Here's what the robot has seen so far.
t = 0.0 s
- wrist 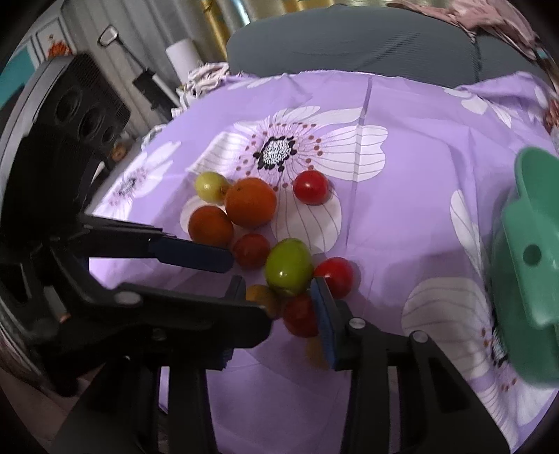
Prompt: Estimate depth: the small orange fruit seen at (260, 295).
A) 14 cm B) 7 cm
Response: A)

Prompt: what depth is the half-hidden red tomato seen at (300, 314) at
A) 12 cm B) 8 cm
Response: A)

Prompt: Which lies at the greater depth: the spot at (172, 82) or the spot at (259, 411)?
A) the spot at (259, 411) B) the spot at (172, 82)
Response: B)

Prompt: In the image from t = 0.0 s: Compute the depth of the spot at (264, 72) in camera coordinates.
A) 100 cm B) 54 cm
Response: B)

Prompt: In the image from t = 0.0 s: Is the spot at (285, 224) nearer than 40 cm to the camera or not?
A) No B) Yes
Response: B)

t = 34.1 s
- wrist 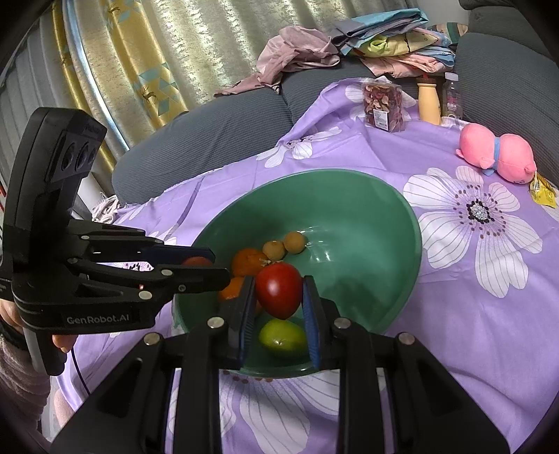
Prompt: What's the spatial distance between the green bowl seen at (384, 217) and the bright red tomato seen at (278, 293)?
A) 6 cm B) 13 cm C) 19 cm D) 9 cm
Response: B)

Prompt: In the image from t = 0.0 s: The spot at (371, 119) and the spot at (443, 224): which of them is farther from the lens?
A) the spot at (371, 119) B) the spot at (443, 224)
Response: A)

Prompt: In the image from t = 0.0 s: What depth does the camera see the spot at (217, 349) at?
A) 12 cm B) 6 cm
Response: B)

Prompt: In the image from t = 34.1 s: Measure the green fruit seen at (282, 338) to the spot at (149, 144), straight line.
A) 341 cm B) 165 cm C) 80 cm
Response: C)

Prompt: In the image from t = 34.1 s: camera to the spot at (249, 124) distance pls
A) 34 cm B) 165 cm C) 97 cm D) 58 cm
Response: D)

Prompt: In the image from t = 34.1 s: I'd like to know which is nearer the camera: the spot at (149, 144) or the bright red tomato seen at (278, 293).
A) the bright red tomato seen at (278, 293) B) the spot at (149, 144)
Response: A)

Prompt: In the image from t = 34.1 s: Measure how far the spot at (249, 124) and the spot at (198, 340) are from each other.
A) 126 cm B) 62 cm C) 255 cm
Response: B)

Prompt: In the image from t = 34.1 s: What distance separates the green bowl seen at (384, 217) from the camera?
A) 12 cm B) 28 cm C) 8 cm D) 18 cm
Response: D)

